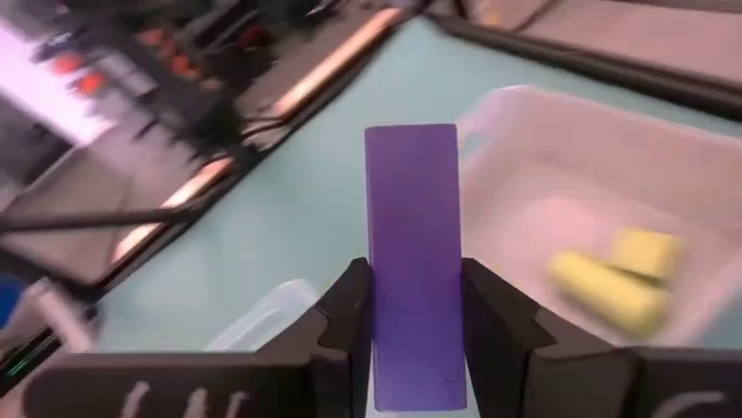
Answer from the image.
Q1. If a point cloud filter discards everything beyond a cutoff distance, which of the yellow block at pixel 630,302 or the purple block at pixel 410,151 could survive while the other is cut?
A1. The purple block.

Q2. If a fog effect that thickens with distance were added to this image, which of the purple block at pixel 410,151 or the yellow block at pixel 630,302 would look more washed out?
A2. The yellow block.

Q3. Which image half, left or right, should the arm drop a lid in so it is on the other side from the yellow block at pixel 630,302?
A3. Left.

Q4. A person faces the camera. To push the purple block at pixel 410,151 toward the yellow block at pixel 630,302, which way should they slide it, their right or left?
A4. Left.

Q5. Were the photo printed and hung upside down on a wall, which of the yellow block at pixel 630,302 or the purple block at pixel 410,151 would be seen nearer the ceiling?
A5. The yellow block.

